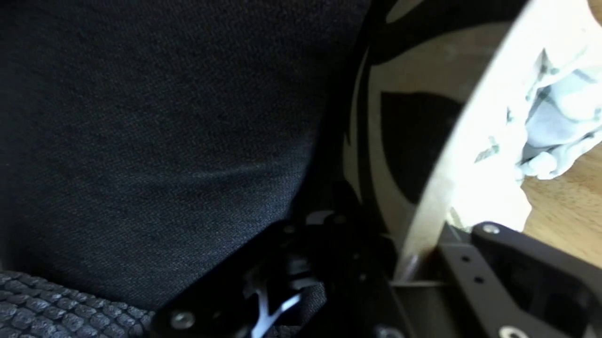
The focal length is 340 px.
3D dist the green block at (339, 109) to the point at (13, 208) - not in view
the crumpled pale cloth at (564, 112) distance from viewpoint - 22.5 cm
